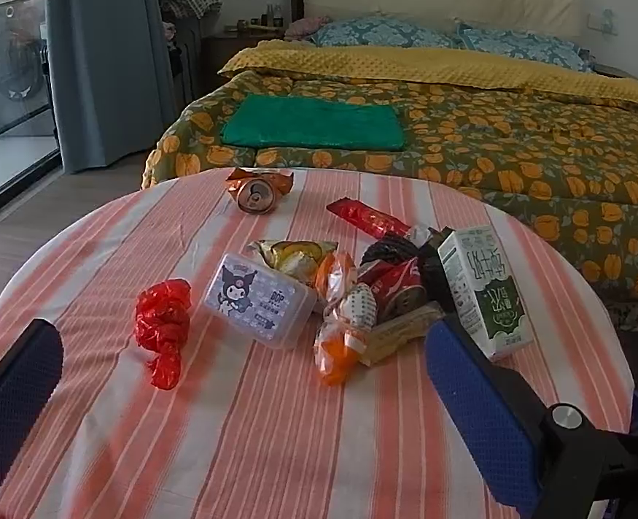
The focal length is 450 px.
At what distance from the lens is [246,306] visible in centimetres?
37.9

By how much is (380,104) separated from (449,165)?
0.365 m

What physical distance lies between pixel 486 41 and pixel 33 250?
87.44 inches

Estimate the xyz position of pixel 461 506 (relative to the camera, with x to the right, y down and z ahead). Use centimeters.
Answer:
(10.3, 17.0, 26.4)

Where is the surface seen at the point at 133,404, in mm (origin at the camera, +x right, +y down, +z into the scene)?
(-141, 119, 319)

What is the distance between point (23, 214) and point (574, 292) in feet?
5.753

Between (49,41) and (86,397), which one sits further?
(49,41)

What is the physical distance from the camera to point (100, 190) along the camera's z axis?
5.421 feet

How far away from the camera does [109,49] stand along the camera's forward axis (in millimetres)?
1604

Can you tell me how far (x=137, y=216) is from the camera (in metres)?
0.557

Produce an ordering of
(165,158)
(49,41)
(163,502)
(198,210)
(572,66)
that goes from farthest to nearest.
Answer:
(572,66), (49,41), (165,158), (198,210), (163,502)

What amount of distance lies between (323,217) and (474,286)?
26.3 centimetres

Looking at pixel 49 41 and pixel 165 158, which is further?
pixel 49 41

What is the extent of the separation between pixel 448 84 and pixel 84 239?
1.140 meters

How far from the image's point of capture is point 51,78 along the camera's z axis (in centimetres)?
150.0

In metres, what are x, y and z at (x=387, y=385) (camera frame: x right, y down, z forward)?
(0.059, 0.105, 0.359)

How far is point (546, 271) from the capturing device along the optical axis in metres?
0.501

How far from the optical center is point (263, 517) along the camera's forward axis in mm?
255

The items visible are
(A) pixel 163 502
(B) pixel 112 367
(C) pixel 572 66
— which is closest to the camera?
(A) pixel 163 502

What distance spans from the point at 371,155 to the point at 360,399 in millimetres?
506

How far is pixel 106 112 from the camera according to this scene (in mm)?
1687

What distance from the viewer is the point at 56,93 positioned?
5.037 ft

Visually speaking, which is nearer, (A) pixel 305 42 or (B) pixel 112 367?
(B) pixel 112 367
